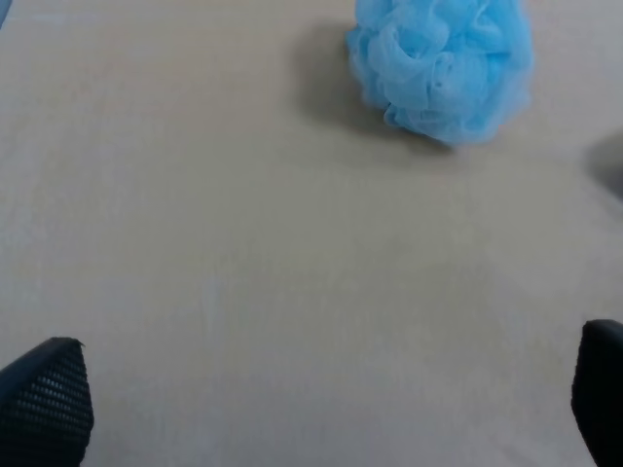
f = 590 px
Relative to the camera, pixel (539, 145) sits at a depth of 0.472 m.
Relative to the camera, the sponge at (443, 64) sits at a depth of 0.400 m.
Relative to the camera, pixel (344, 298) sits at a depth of 0.397 m.
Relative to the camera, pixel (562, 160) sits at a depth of 0.465 m.
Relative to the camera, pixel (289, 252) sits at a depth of 0.415 m.
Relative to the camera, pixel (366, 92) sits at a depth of 0.460 m.
